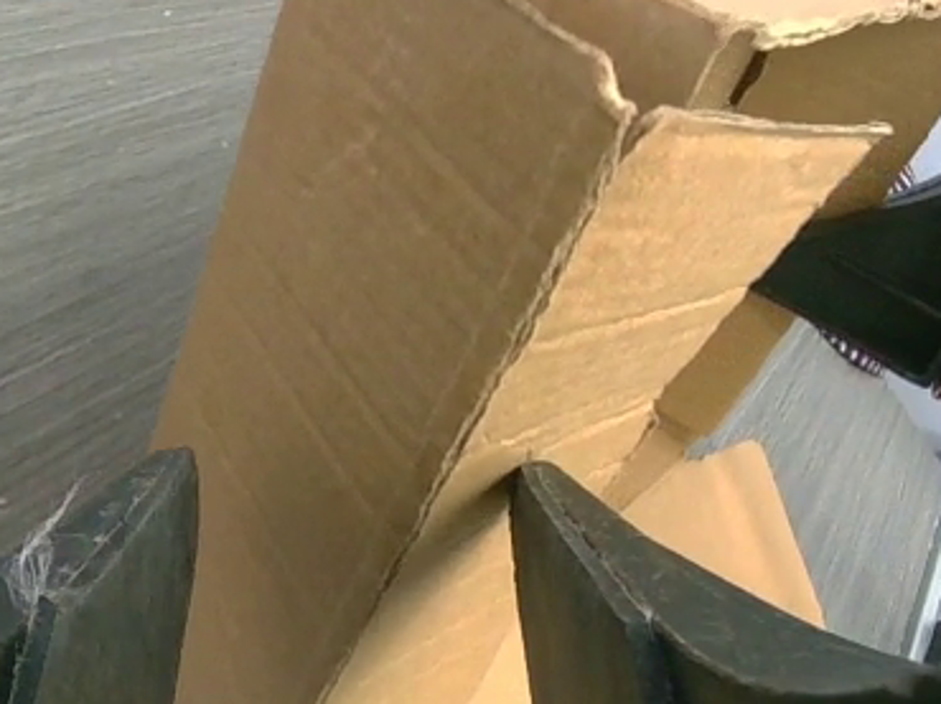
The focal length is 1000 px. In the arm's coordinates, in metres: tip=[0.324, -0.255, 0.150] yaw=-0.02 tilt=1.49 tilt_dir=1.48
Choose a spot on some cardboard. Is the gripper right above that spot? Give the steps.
Cardboard: pixel (553, 118)
Spot straight below the gripper: (345, 466)
Gap right in the picture ≈ -0.016 m, ignoring height (the point only appears right of the landing spot because of the viewpoint)
Gap up in the picture ≈ 0.013 m
Picture right, in the arm's axes = (cos(yaw), sin(yaw)) = (cos(-0.02), sin(-0.02)) = (1.000, -0.020)
Picture up, in the arm's axes = (-sin(yaw), cos(yaw)) = (0.020, 1.000)
Move = gap right * picture right + gap up * picture up = -0.016 * (1.000, -0.020) + 0.013 * (0.020, 1.000) = (-0.016, 0.013) m
Target = tip + move = (0.324, -0.255) + (-0.016, 0.013) = (0.308, -0.242) m
Distance to move = sqrt((-0.016)^2 + 0.013^2) = 0.021 m
Lined up (within 0.02 m)? 0.021 >= 0.02, so no
